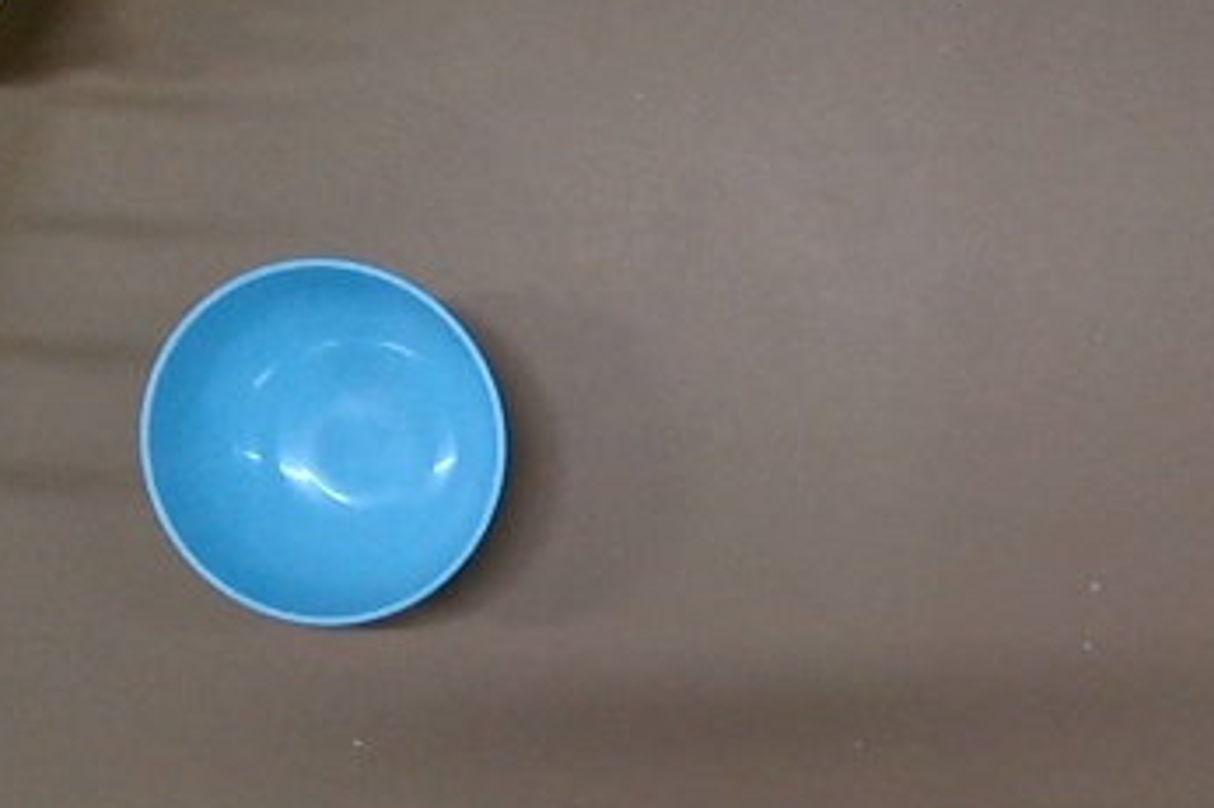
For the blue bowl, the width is 132 millimeters.
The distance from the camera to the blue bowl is 533 millimeters.
